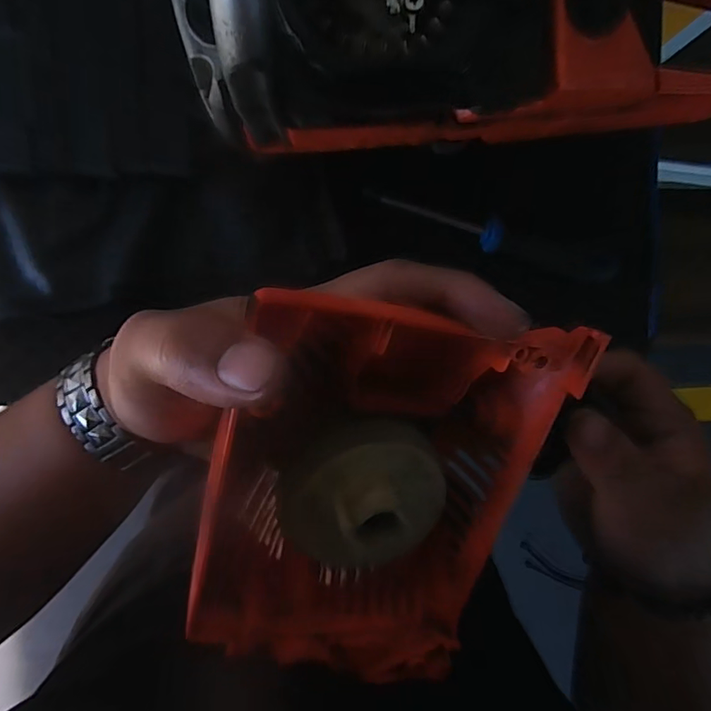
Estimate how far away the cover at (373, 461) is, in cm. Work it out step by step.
Endpoints: (431, 311), (356, 675)
True span ~ 15.2 cm
Span in pixels = sqrt((431 - 356)**2 + (675 - 311)**2) = 372 px
Focal length ~ 490 px
Distance from the camera = focal length * true span / span in pixels = 490 * 15.2 / 372 = 20.0 cm
